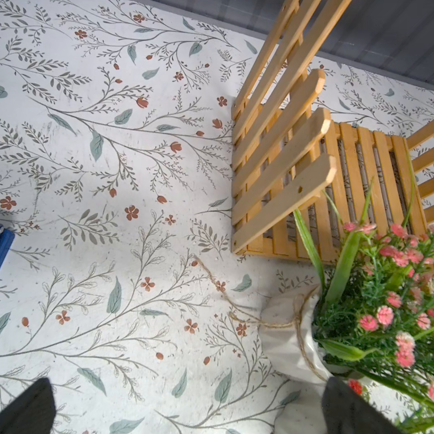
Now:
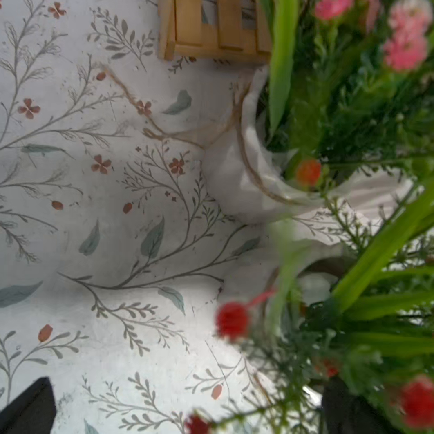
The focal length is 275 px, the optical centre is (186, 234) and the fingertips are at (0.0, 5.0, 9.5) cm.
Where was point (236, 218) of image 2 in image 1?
[283, 374]
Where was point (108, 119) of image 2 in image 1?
[197, 293]
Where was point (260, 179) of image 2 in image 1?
[313, 366]
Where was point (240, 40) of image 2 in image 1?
[286, 250]
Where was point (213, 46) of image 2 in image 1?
[270, 253]
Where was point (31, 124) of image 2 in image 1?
[148, 294]
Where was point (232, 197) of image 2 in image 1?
[287, 366]
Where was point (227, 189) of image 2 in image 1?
[284, 361]
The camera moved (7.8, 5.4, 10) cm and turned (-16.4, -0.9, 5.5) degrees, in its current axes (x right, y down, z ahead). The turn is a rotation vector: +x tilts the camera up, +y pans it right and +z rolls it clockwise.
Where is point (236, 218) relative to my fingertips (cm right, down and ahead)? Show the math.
In image 1: (283, 374)
Lens distortion: small, but non-square pixels can throw off triangulation
Depth by eye ≈ 21.7 cm
Right of the camera = (x - centre x) × depth / focal length = (236 - 186) × 21.7 / 275 = 3.9 cm
Down from the camera = (y - centre y) × depth / focal length = (218 - 234) × 21.7 / 275 = -1.3 cm
Offset = (right, down, depth) - fingertips = (3.9, -1.3, 21.7) - (0.0, 5.0, 9.5) = (3.9, -6.3, 12.2) cm
Would closing now pinch that exact spot? no
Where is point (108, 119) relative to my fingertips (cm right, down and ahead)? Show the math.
In image 1: (197, 293)
Lens distortion: small
Without the rotation = (197, 293) rotated by (16.4, 0.9, -5.5) degrees = (203, 212)
Disparity in x = 203 - 108 = 95 px
Pixels from centre = 203 - 186 = 17 px
Depth = (focal length × move right - pixels from centre × move ahead) / disparity = (275 × 7.8 - 17 × 10) / 95 = (2145 - 170) / 95 = 1975 / 95 = 20.8 cm
Right of the camera ≈ -5.9 cm
Down from the camera ≈ -8.1 cm
Offset = (right, down, depth) - fingertips = (-5.9, -8.1, 20.8) - (0.0, 5.0, 9.5) = (-5.9, -13.1, 11.3) cm
Would closing now pinch that exact spot? no
